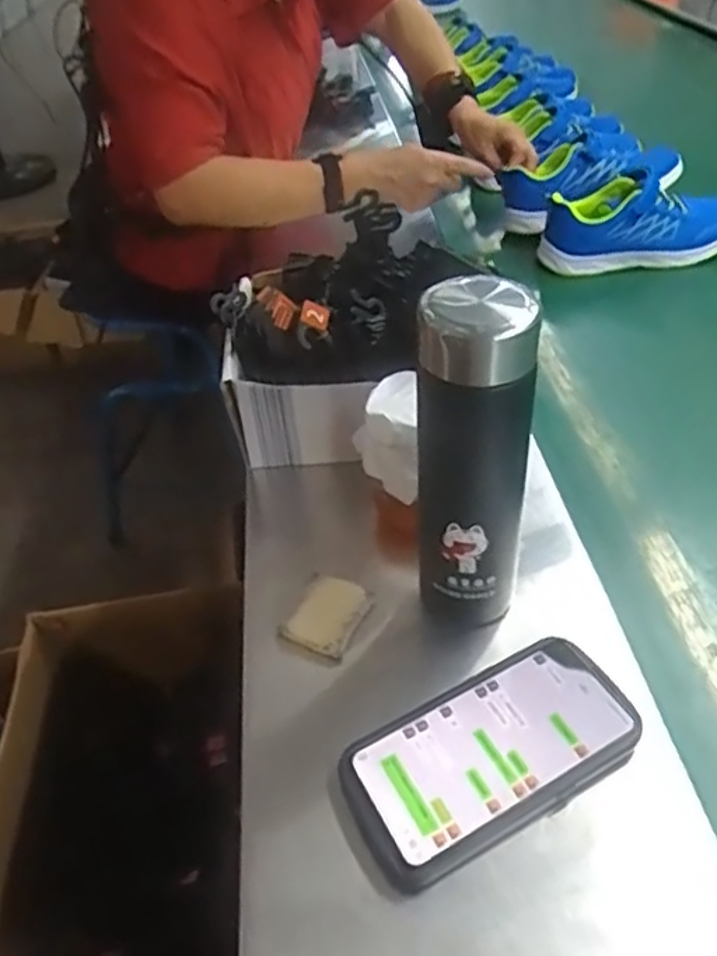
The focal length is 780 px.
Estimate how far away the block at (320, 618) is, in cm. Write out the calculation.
Opposite edges: (347, 580), (306, 650)
Real size across the view ≈ 5.4 cm
Size in pixels = √((347 - 306)² + (650 - 580)²) = 81 px
Distance = focal length × real size / size in pixels = 780 × 5.4 / 81 = 52.0 cm
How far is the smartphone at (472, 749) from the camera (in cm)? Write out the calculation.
Opposite edges: (362, 838), (618, 688)
Real size across the view ≈ 16.6 cm
Size in pixels = √((618 - 362)² + (838 - 688)²) = 297 px
Distance = focal length × real size / size in pixels = 780 × 16.6 / 297 = 43.6 cm
